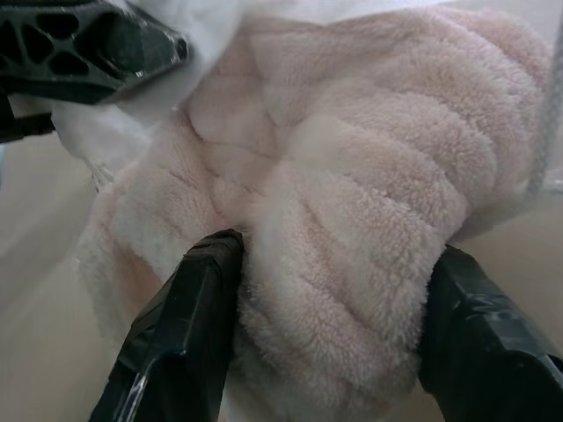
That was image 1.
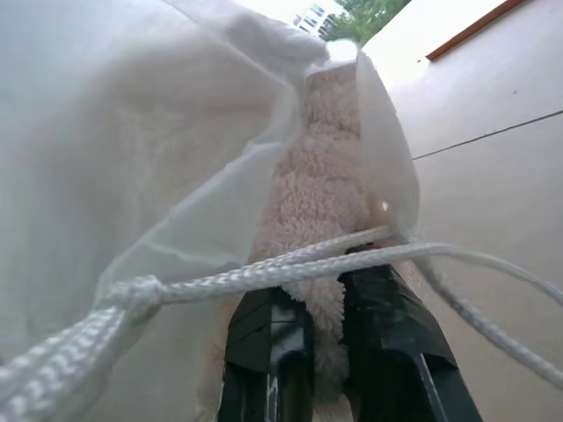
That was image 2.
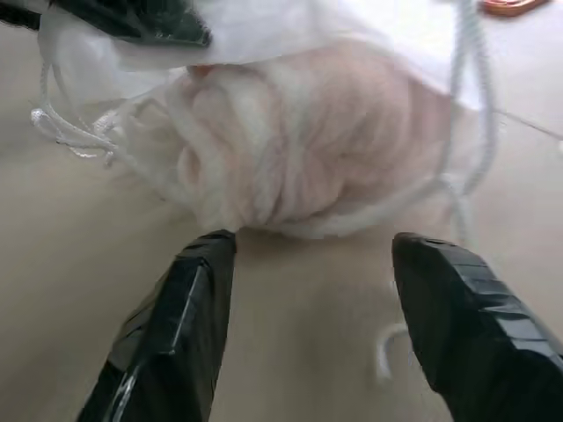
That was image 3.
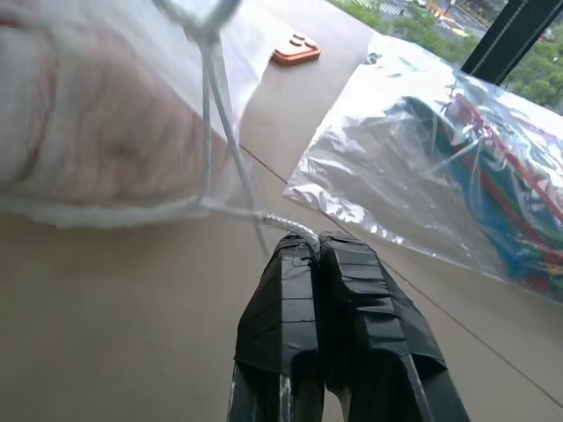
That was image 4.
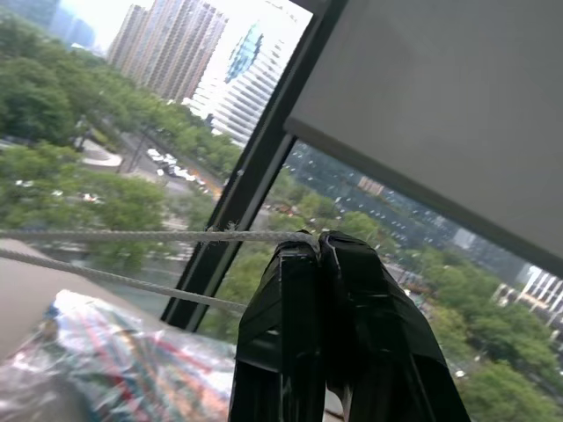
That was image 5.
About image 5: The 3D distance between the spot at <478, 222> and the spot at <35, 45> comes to 109.4 centimeters.
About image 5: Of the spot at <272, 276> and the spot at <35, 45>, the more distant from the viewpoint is the spot at <35, 45>.
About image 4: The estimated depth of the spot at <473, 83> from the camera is 34.7 centimeters.
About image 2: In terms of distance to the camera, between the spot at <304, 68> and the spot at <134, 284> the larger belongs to the spot at <304, 68>.
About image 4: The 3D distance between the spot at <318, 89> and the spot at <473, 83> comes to 15.7 centimeters.
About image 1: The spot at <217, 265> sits 7.1 centimeters from the camera.
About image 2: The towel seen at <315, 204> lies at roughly 7.7 centimeters from the camera.
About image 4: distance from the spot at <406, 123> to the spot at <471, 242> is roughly 11.0 centimeters
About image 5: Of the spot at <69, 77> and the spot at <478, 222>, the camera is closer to the spot at <478, 222>.
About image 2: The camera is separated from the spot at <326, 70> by 9.2 centimeters.
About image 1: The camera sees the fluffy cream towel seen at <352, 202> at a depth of 6.7 centimeters.
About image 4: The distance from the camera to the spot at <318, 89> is 34.3 centimeters.
